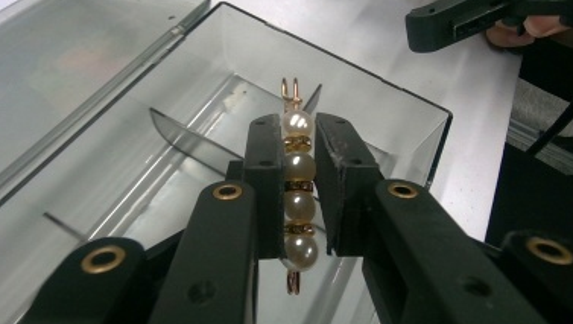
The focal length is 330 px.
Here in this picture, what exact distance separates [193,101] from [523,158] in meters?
0.30

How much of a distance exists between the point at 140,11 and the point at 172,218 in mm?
145

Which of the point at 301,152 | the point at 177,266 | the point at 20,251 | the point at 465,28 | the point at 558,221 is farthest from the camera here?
the point at 558,221

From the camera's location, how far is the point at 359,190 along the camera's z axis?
80 mm

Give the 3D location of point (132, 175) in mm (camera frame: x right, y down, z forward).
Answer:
(-74, 7, 157)

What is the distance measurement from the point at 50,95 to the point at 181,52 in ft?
0.27

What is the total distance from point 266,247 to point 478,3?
0.500ft

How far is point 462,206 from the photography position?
0.18 m

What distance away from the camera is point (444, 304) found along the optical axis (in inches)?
1.89

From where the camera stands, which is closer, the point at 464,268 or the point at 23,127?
the point at 464,268

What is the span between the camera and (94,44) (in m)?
0.19

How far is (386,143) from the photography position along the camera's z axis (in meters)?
0.18

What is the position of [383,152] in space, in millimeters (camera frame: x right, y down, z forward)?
(54, -5, 185)

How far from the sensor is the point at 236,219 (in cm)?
6.6

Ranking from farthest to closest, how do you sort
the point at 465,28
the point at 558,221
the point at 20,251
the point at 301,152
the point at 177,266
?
the point at 558,221, the point at 465,28, the point at 20,251, the point at 301,152, the point at 177,266

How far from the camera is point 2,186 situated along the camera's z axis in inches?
5.71

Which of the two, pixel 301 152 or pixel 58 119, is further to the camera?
pixel 58 119

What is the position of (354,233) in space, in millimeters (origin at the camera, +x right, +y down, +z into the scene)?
(17, 18, 83)

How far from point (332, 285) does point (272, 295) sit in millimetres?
27

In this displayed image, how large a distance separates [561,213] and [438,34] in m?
0.23

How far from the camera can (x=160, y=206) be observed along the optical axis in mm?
152

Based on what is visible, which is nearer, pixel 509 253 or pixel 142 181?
pixel 509 253

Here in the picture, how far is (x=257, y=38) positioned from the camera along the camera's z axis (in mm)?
166
